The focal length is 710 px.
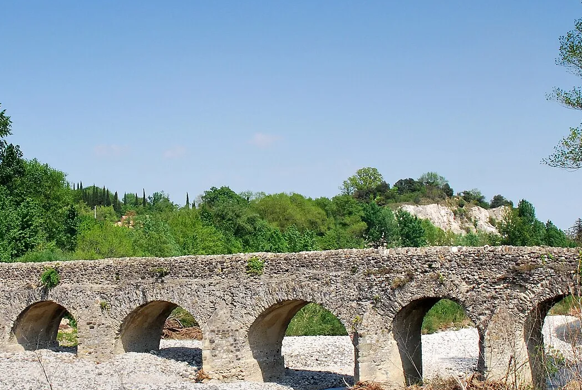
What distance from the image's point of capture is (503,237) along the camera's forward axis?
67148mm

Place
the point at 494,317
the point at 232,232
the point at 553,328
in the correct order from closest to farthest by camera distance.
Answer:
the point at 494,317 → the point at 553,328 → the point at 232,232

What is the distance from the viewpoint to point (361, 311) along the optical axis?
58.3 ft

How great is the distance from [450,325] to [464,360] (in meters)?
11.8

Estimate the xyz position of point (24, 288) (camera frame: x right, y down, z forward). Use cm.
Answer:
(-916, 322, 2329)

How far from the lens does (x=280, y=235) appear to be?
60254 mm

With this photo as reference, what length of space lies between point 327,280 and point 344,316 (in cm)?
100

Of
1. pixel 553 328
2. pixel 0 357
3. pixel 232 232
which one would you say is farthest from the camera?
pixel 232 232

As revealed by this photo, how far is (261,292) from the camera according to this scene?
19.0 metres

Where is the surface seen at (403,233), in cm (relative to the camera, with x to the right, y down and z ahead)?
(1113, 399, 7446)

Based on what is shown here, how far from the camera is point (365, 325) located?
17.7 meters

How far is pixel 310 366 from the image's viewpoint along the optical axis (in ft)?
82.0

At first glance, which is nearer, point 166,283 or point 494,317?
point 494,317

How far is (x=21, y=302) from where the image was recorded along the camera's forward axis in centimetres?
2338

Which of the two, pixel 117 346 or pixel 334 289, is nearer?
pixel 334 289

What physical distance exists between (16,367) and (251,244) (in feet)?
139

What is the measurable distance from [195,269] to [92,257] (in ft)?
63.6

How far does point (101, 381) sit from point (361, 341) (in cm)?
748

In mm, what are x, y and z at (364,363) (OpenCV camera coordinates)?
(1747, 4139, 17743)

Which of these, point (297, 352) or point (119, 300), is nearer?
point (119, 300)

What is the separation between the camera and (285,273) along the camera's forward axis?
61.5 feet

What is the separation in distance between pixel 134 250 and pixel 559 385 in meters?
36.5

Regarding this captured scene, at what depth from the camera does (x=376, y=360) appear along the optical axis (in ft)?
58.0
